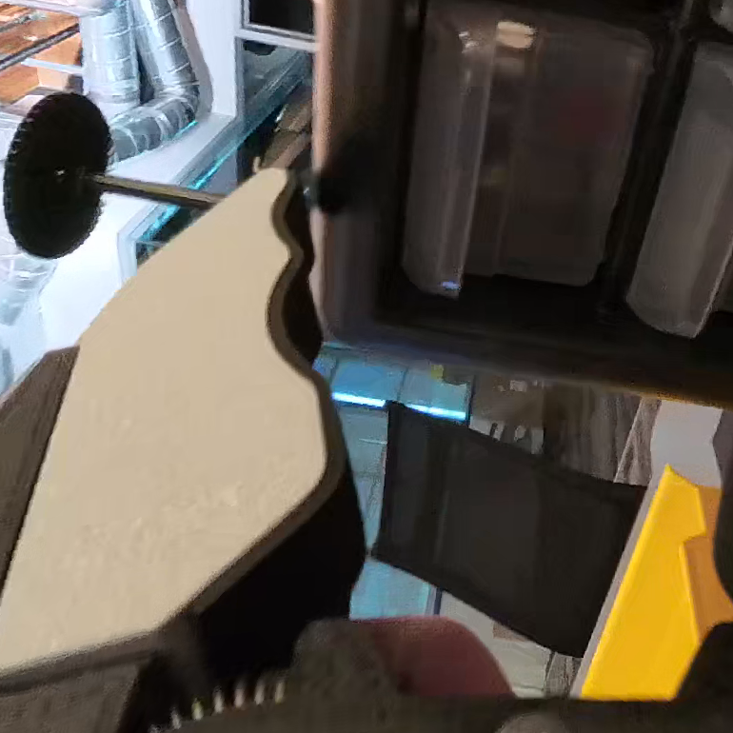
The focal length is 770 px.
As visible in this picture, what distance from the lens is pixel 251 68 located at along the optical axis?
479.3cm

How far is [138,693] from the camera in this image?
0.223 ft

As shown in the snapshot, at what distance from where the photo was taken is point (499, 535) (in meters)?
1.32

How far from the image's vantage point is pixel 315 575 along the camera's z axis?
0.257 ft

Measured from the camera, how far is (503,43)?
0.12 metres

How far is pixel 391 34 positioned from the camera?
11.3 centimetres

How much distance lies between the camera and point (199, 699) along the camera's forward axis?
74 millimetres
